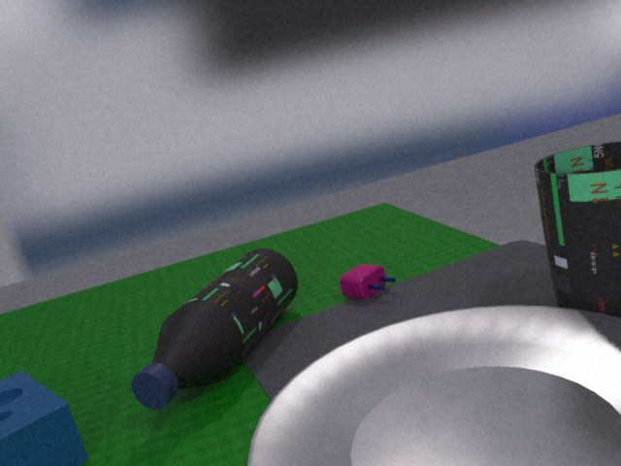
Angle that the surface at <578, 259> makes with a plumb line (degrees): 2
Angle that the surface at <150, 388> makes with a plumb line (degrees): 0
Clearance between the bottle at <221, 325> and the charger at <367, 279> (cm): 4.1
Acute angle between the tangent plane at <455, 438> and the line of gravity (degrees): 90
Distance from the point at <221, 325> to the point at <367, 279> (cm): 16.9
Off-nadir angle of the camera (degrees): 75
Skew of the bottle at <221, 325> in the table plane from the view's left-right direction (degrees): 69
